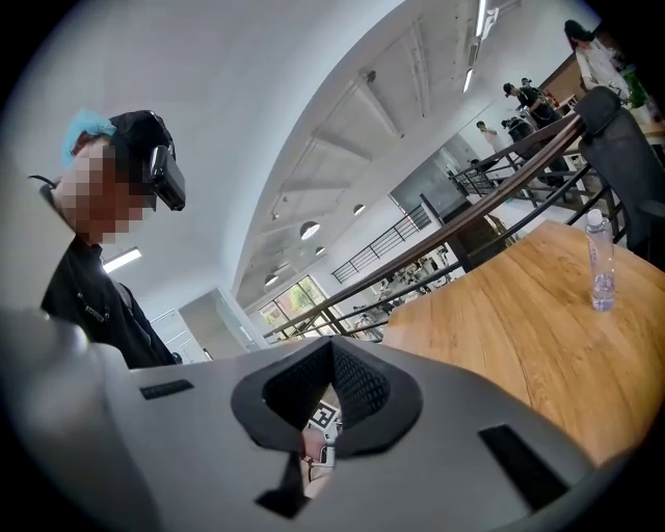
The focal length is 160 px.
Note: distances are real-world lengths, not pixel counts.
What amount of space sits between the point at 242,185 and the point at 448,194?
6.19 meters

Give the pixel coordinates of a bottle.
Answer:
(602, 263)

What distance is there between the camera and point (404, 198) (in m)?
5.45

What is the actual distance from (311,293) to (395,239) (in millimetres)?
4259

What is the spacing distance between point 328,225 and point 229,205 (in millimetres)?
5235

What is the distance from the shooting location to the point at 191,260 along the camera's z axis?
2.32 m

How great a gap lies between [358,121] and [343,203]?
3.27 meters

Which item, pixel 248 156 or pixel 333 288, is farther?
pixel 333 288

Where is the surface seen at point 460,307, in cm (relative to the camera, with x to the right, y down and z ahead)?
(51.7, 18.6, 52.3)

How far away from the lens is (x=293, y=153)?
1012 mm

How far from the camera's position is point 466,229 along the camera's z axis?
2.199ft

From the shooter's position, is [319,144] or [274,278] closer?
[319,144]

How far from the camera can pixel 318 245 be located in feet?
22.95

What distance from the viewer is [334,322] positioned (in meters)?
1.42

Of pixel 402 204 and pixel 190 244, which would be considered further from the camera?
pixel 402 204

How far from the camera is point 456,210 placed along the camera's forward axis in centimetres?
445.0

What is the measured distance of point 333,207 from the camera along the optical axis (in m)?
6.03

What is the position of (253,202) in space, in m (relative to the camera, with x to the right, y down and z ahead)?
(-0.730, -0.537, 1.288)
